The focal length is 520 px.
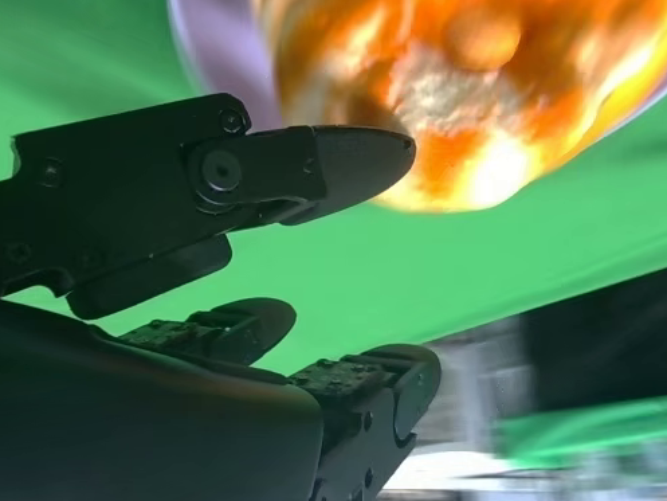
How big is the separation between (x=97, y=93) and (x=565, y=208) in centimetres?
25.5

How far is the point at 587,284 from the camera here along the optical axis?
15.98 inches

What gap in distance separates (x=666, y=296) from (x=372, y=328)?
462mm

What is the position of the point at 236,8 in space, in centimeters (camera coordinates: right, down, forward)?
(-3.1, -7.8, 17.0)

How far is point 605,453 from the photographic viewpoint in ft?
2.374

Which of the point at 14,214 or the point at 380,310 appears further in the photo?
the point at 380,310

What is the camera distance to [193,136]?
3.29 inches

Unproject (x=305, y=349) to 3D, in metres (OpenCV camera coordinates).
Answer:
(-0.027, 0.094, 0.492)

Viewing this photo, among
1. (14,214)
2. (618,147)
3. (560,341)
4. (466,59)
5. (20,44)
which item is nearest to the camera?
(14,214)

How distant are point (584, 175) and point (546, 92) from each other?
174mm

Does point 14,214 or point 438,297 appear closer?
point 14,214

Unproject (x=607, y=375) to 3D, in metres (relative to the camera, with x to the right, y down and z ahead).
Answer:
(0.371, 0.170, 0.699)

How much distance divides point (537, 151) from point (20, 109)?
200 mm

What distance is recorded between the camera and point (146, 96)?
0.214m

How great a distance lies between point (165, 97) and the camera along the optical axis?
0.706 ft

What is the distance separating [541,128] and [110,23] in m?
0.149

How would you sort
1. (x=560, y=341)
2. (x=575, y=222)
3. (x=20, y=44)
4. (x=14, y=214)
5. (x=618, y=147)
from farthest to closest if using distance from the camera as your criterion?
(x=560, y=341)
(x=575, y=222)
(x=618, y=147)
(x=20, y=44)
(x=14, y=214)

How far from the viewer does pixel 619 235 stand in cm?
34.1

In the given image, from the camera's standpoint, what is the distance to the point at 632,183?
0.946 feet

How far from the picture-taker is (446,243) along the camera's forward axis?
13.13 inches

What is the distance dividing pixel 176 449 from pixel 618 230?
34.1 cm

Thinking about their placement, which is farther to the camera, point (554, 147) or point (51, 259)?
point (554, 147)

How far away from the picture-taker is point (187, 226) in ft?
0.273
